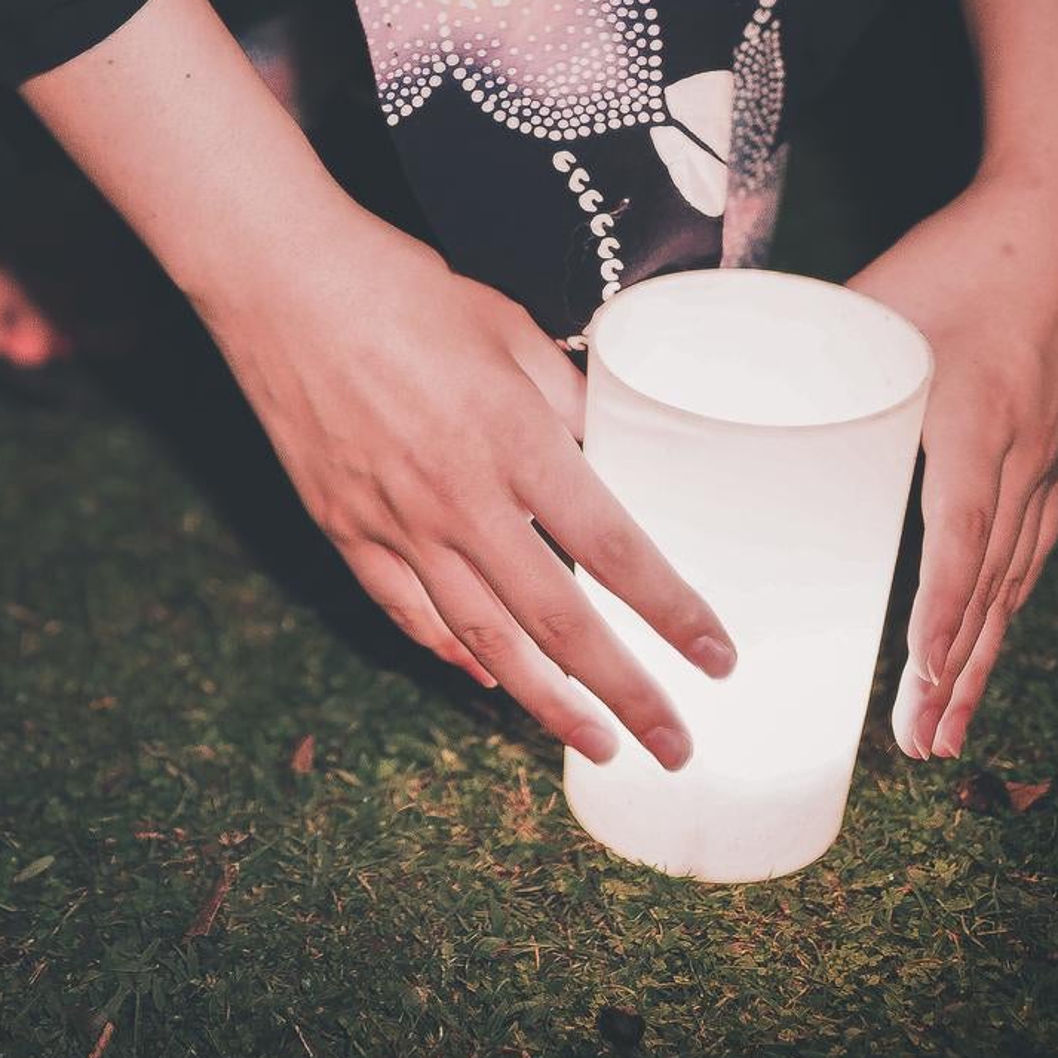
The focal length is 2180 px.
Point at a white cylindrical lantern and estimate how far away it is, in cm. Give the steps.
Position in the image: (759, 542)
Edges: (729, 879), (767, 270)
Span in the image = √((767 - 729)² + (879 - 270)²) = 610 px
True span ≈ 18.0 cm
Depth = focal length × true span / span in the image = 2180 × 18.0 / 610 = 64.3 cm
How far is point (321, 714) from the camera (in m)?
0.83
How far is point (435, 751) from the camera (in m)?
0.79
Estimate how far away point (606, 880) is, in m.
0.72
